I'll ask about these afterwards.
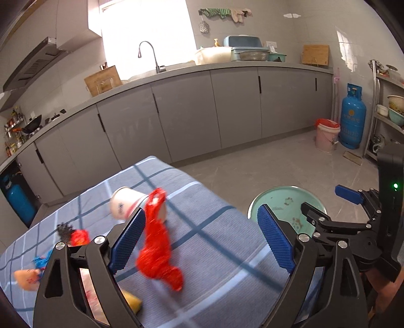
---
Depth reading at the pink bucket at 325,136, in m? 1.034 meters
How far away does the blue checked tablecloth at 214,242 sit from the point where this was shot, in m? 0.213 meters
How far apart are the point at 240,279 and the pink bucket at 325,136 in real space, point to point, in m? 1.440 meters
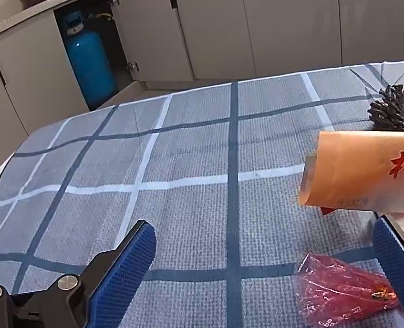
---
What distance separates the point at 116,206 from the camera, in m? 0.294 meters
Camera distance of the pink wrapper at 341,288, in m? 0.152 meters
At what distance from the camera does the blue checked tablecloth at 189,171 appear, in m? 0.307 meters
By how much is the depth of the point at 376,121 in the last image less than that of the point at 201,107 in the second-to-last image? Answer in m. 0.833 meters
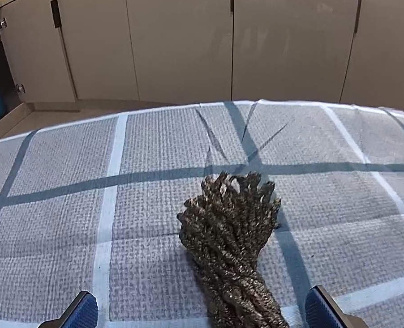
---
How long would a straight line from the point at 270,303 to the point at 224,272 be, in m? 0.023 meters
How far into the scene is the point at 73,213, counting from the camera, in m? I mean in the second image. 0.299 meters
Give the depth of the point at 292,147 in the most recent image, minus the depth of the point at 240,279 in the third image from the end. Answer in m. 0.065 meters
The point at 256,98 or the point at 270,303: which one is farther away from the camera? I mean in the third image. the point at 256,98
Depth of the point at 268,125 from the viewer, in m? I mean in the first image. 1.295 meters
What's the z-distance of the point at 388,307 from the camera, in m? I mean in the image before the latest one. 0.138 meters
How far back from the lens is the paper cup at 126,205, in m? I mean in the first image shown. 0.232 meters
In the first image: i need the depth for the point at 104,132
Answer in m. 0.989 meters
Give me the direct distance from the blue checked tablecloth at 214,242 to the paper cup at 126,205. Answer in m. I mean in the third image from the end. 0.153 meters
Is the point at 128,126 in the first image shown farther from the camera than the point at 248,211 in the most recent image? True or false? true
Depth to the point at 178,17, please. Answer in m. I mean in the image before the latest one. 1.398 meters
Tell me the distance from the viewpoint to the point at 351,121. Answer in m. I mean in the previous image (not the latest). 0.284 meters
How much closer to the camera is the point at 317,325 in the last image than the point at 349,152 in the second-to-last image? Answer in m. 0.043 meters
